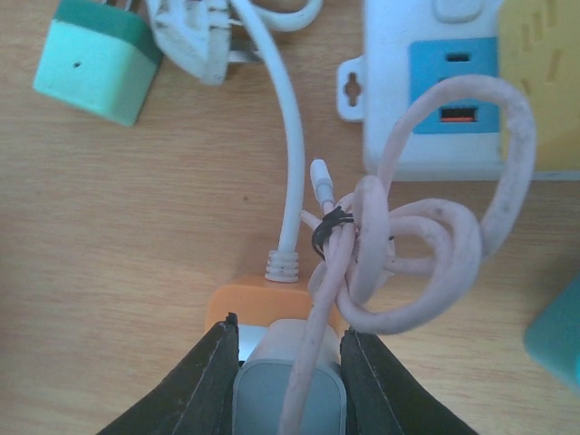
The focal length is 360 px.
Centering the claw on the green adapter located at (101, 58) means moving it 7.9 centimeters to the left and 6.7 centimeters up.
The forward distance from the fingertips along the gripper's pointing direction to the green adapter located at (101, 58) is 8.9 centimeters.
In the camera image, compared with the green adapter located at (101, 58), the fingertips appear lower.
